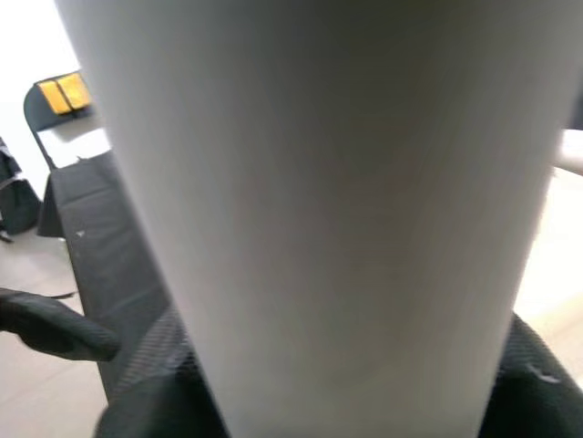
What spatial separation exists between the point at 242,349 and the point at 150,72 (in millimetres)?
40

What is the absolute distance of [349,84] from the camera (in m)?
0.04

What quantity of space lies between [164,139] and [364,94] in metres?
0.02

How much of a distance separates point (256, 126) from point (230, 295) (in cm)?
2.4

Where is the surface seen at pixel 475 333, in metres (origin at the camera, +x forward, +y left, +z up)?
(0.054, -0.027, -0.017)

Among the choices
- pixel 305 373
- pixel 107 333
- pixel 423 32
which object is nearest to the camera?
pixel 423 32

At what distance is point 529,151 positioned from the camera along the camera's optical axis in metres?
0.04

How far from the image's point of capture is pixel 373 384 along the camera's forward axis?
0.06m

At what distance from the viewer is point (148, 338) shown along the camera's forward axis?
6.3 cm

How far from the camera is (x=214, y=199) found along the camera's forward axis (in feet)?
0.15

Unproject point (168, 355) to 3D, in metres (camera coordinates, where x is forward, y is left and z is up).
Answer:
(0.060, 0.020, -0.023)

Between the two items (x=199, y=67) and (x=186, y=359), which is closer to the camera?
(x=199, y=67)

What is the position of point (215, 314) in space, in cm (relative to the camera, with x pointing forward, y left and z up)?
(5.4, 1.1, -1.5)

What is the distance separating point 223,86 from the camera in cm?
3.9

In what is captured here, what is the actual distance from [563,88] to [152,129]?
46 millimetres

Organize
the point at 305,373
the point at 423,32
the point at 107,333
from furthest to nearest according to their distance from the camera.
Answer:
the point at 107,333 > the point at 305,373 > the point at 423,32

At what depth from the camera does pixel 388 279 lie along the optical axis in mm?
47

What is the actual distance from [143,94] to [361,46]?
24 mm

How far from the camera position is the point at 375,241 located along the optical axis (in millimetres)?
44

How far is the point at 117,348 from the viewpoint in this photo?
0.17m

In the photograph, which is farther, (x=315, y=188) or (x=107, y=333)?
(x=107, y=333)

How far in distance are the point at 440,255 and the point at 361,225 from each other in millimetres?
11
